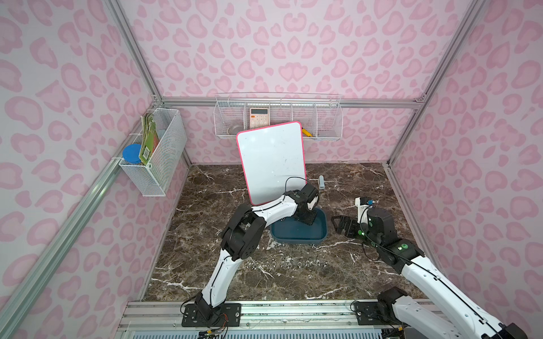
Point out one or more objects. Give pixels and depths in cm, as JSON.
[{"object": "green paper packets", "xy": [153, 142], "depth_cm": 74.7}, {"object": "pink calculator", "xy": [259, 117], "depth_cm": 96.1}, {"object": "white mesh side basket", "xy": [154, 178], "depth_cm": 74.2}, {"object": "metal bowl in basket", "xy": [232, 130], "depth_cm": 94.7}]
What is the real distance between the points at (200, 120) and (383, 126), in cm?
93.5
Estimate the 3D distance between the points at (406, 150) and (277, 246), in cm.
85.6
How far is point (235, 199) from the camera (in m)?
1.075
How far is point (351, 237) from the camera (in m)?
0.709
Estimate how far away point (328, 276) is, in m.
0.836
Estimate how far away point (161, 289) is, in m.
0.811
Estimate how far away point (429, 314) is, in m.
0.560
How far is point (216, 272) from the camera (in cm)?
61.2
